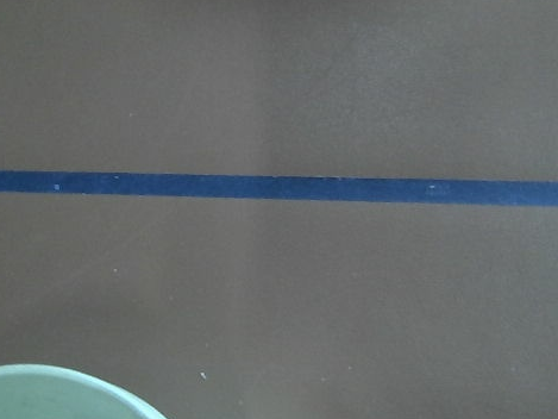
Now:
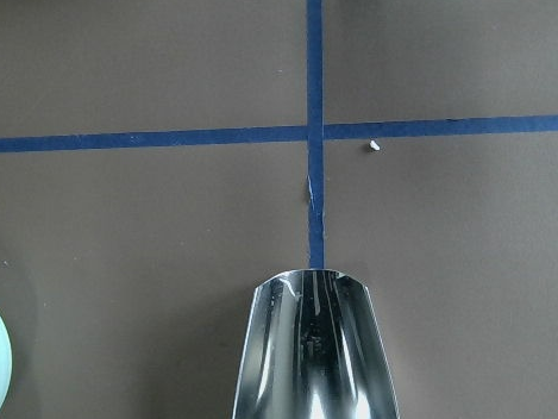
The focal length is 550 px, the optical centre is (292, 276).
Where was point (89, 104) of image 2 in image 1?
[362, 131]
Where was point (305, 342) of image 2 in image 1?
out of view
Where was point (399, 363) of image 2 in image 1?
out of view
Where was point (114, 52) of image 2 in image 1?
[407, 55]
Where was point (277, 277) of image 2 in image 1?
out of view
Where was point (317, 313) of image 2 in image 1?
out of view
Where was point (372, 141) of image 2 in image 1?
out of view
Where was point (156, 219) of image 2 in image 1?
[468, 324]
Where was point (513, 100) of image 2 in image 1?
out of view
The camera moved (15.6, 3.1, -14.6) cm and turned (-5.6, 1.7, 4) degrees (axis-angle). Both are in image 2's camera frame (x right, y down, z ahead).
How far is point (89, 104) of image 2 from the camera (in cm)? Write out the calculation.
In image 1: (362, 131)
Lens distortion: small
Without the rotation = (362, 131) rotated by (5.6, -1.7, -4) degrees = (335, 68)
Disparity in x = 335 - 89 = 246 px
Pixels from centre = 335 - 292 = 43 px
Depth = (focal length · move right - pixels from centre · move ahead) / disparity = (550 · 15.6 - 43 · (-14.6)) / 246 = (8580 - (-627.8)) / 246 = 9207.8 / 246 = 37.4 cm
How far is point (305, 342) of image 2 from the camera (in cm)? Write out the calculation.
In image 1: out of view, so can't triangulate
Depth ≈ 34.0 cm
